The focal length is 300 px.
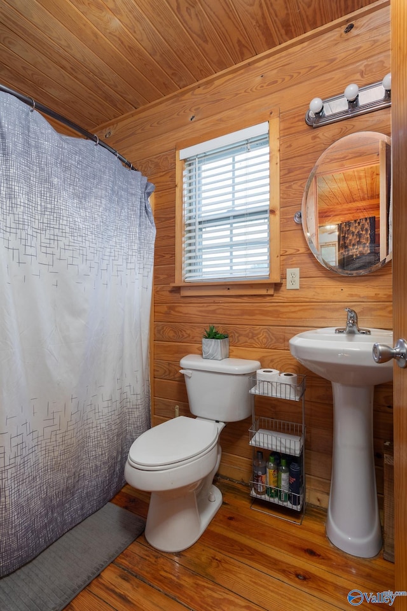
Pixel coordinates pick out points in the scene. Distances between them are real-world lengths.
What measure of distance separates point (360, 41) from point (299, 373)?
163 cm

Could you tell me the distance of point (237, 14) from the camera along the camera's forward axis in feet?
4.67

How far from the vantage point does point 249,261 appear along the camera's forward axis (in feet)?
5.62

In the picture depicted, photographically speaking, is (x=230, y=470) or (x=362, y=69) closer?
(x=362, y=69)

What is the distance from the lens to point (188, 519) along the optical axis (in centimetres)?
131

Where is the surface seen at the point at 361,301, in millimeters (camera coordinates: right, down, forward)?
(746, -17, 1419)

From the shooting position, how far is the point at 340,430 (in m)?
1.28

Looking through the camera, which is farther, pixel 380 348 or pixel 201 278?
pixel 201 278

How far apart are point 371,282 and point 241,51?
4.67 feet

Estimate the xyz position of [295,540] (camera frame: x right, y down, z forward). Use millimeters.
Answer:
(405, 1033, 1325)

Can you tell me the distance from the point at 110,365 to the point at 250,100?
5.51 feet

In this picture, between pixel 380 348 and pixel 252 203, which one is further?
pixel 252 203

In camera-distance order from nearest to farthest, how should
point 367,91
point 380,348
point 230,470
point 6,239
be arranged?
1. point 380,348
2. point 6,239
3. point 367,91
4. point 230,470

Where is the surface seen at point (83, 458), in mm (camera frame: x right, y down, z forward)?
(-591, 754, 1482)

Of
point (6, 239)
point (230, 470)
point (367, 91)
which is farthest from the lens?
point (230, 470)

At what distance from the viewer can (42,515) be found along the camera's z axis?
1.28 metres

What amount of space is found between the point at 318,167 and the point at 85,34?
1368 millimetres

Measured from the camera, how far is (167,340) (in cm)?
201

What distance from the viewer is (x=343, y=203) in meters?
1.46

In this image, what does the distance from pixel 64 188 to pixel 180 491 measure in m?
1.43

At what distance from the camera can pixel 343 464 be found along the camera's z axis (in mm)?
1267

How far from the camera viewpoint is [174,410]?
1978 millimetres

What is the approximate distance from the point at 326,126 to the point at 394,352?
52.0 inches
